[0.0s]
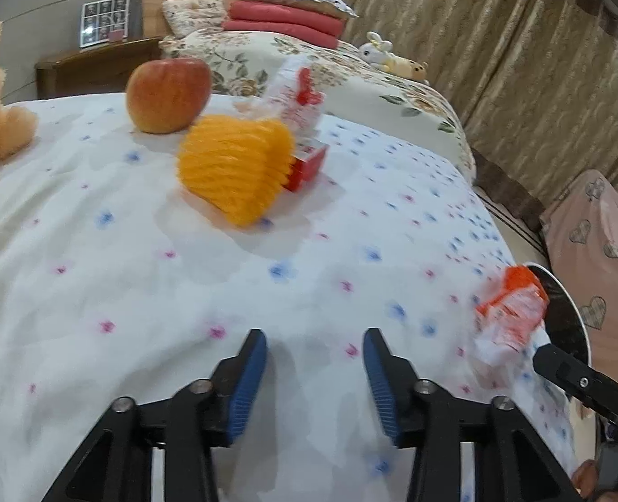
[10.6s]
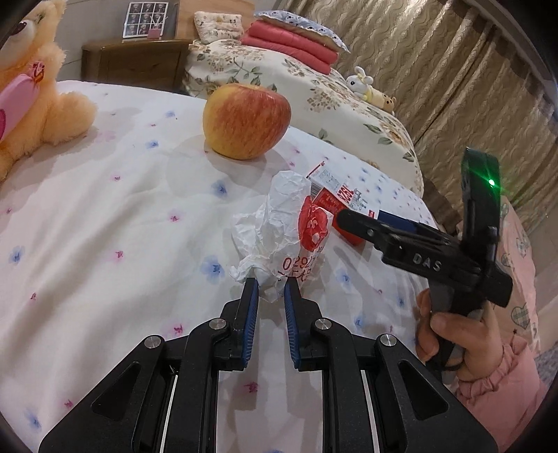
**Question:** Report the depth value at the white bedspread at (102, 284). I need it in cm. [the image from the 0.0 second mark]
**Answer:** 11.9 centimeters

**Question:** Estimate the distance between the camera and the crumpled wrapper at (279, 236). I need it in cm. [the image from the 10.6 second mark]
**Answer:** 11.8 centimeters

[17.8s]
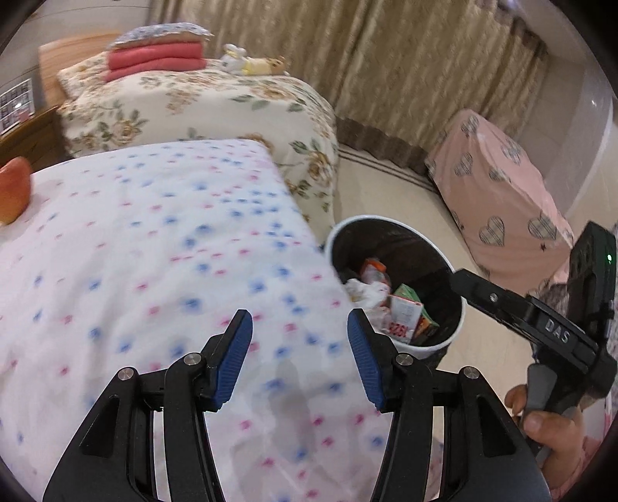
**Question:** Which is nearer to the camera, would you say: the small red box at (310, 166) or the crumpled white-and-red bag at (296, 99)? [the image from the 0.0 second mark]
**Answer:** the crumpled white-and-red bag

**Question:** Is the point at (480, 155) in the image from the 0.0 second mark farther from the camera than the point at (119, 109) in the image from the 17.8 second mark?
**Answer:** yes

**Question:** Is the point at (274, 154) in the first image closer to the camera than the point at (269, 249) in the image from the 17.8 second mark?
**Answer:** yes

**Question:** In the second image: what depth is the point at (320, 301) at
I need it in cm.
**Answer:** 15.5 centimeters

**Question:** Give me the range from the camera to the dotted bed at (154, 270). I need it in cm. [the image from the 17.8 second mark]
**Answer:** 16.8 centimeters

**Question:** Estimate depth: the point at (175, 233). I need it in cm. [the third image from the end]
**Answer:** 15.7 centimeters

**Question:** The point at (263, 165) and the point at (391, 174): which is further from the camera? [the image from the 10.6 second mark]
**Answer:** the point at (391, 174)

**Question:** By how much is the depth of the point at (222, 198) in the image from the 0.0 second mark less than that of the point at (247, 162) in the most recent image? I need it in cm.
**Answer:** 14.7 centimeters

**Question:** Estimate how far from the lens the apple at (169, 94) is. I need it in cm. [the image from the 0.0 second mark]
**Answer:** 19.5 centimeters

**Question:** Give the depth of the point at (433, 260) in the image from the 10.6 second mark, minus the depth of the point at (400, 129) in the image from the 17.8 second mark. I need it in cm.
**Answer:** -158.2 centimeters

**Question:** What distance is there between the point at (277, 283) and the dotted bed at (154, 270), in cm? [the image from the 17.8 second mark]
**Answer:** 10.1 centimeters

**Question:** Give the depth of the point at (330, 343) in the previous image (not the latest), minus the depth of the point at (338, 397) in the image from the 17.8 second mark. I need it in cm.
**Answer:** -7.3 centimeters

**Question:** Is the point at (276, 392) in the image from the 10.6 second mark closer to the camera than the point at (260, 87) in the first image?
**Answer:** yes

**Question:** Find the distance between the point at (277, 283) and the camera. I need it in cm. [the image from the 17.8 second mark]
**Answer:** 19.1 centimeters

